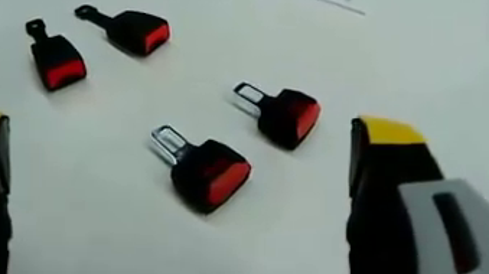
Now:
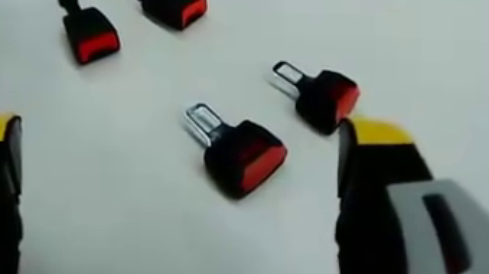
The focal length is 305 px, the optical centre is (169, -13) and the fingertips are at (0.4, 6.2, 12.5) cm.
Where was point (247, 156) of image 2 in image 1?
[212, 173]
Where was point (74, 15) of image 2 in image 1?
[41, 42]
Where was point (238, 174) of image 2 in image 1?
[205, 190]
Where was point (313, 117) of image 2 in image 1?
[275, 134]
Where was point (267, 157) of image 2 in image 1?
[232, 173]
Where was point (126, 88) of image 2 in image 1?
[93, 113]
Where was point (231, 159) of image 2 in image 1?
[197, 176]
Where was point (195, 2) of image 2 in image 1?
[158, 28]
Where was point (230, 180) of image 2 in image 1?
[197, 196]
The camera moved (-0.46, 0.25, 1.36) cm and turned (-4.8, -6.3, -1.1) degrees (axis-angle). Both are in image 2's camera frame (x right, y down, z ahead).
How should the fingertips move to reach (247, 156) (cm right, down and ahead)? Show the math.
Same point in image 1: (212, 173)
Lens distortion: too large to triangulate
Depth ≈ 17.8 cm
Right of the camera ≈ 5.3 cm
Down from the camera ≈ 11.4 cm
From the fingertips = (right, down, depth) − fingertips = (5.3, 11.4, 17.8) − (0.4, 6.2, 12.5) = (4.9, 5.2, 5.3) cm
Would the fingertips close on that exact spot? no
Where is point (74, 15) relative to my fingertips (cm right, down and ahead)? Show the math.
Same point in image 1: (41, 42)
Lens distortion: too large to triangulate
Depth ≈ 33.4 cm
Right of the camera ≈ -10.8 cm
Down from the camera ≈ 3.1 cm
From the fingertips = (right, down, depth) − fingertips = (-10.8, 3.1, 33.4) − (0.4, 6.2, 12.5) = (-11.2, -3.1, 20.9) cm
Would the fingertips close on that exact spot? no
